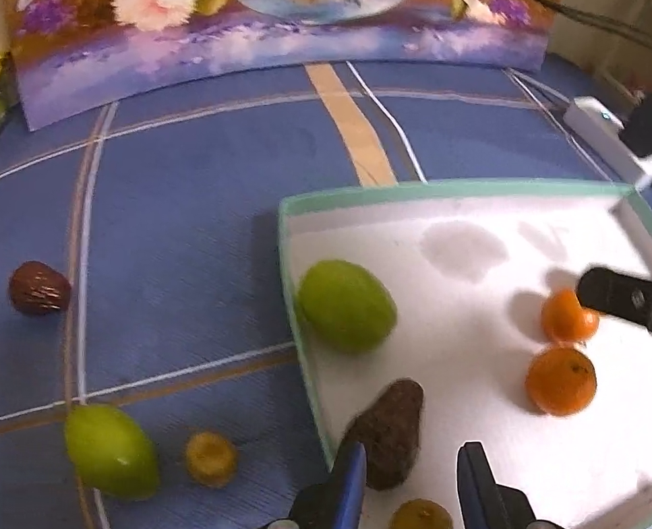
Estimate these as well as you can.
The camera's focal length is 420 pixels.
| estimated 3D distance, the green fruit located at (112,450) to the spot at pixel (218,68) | 34 cm |
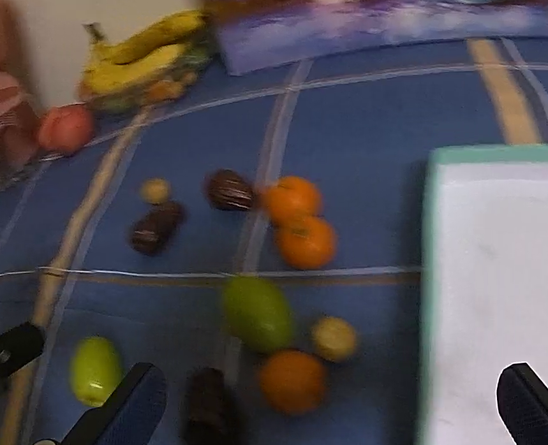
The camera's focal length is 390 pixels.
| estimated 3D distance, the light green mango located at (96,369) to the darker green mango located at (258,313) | 12 cm |
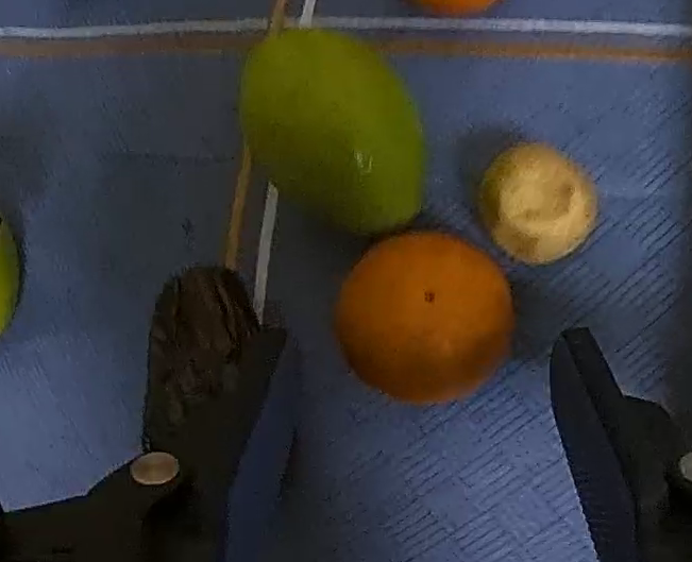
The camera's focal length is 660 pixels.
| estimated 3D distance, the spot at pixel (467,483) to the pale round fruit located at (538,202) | 6 cm |
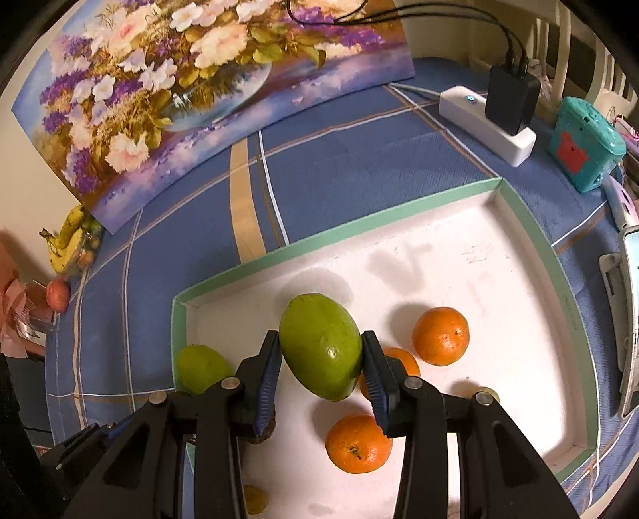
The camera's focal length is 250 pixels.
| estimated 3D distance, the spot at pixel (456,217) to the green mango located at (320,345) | 15 cm |
